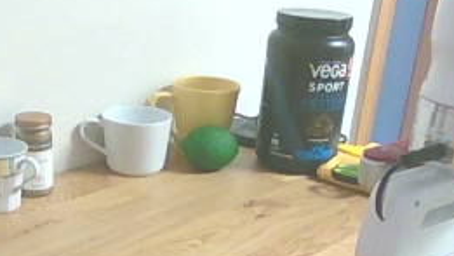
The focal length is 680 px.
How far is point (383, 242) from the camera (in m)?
0.499
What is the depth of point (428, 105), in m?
0.510
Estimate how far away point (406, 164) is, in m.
0.484
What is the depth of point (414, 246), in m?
0.507
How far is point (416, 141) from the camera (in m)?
0.529
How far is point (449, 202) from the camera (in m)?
0.518
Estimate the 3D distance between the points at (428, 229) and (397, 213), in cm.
4.0
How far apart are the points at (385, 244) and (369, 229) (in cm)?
1.7
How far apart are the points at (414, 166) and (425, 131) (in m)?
0.039
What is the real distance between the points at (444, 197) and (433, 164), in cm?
2.6
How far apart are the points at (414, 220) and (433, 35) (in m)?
0.138
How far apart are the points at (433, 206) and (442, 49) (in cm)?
11.4
